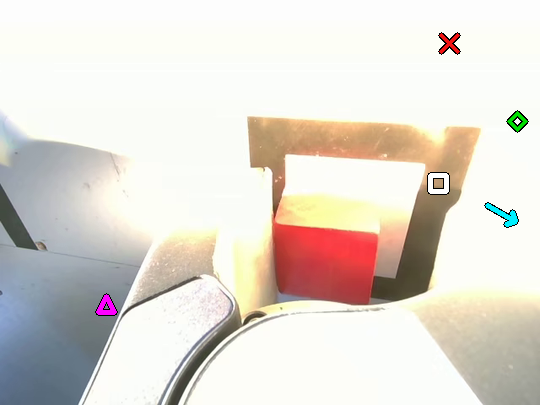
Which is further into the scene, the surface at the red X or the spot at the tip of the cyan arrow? The spot at the tip of the cyan arrow.
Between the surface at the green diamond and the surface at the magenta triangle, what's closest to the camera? Closer: the surface at the green diamond
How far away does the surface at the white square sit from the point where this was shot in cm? Close to 14.5 cm.
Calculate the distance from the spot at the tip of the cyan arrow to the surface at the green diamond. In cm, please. ~4.7 cm
